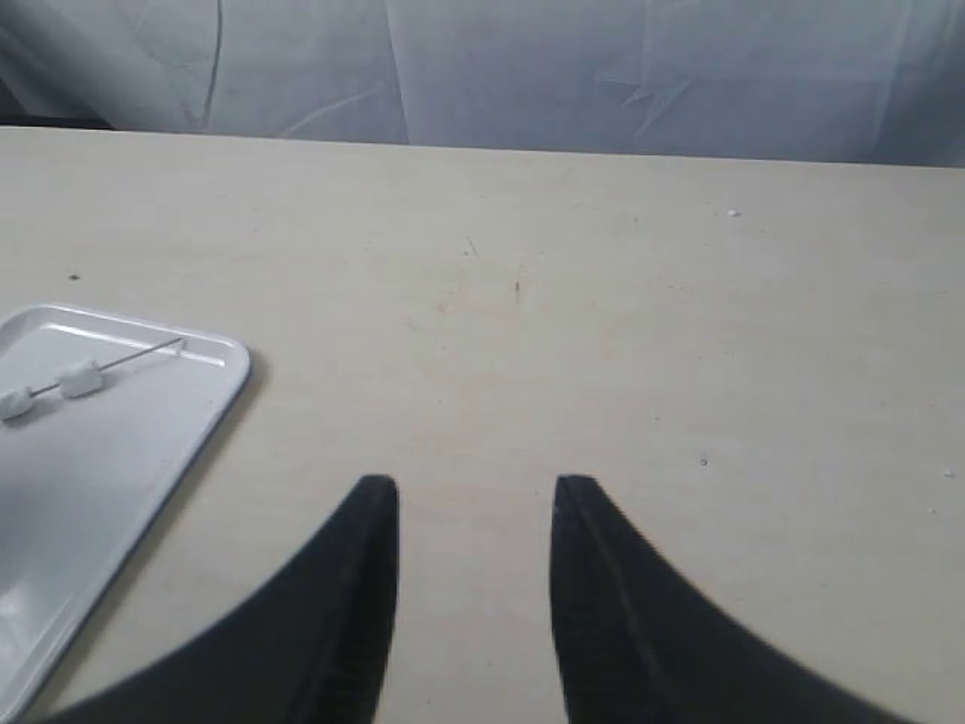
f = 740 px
Prompt: Which way is the tray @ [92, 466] from the gripper, left or right? Tell me briefly.
Response: For the tray, it's left.

Prompt: Along the gripper's pointing direction, would the tray lie beyond a 5 inches advance? Answer yes or no.
Response: Yes

